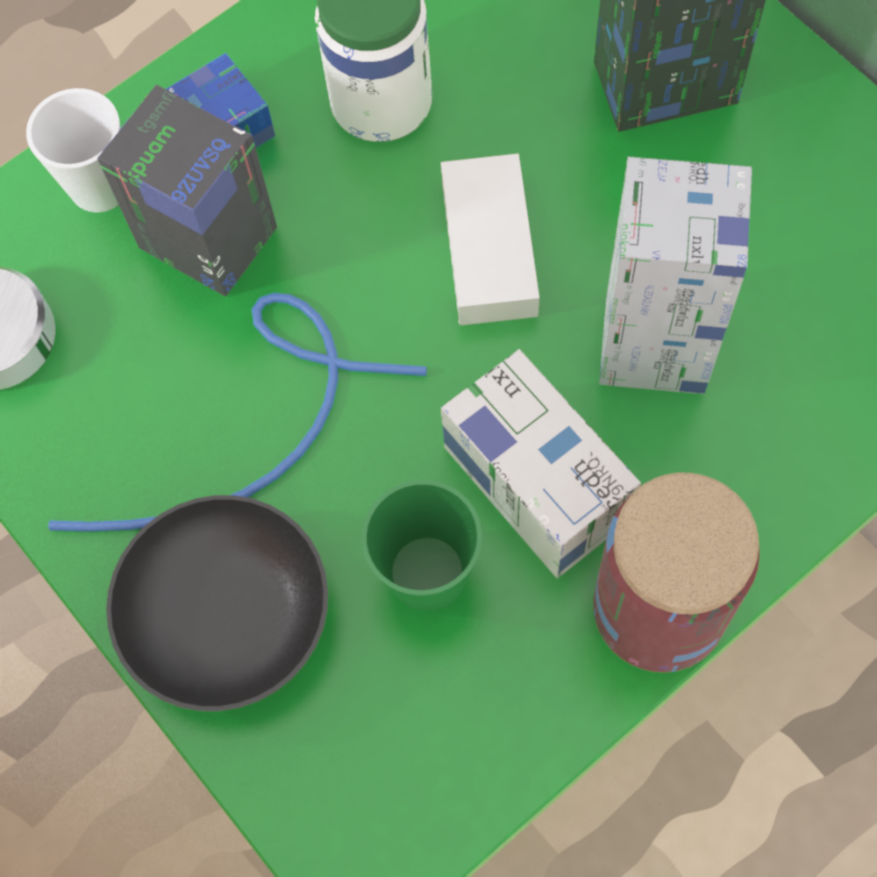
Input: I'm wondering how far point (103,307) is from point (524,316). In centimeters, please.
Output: About 30.4 centimetres.
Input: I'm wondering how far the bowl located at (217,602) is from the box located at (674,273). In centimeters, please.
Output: About 37.0 centimetres.
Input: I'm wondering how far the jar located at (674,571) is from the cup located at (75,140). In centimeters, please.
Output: About 55.9 centimetres.
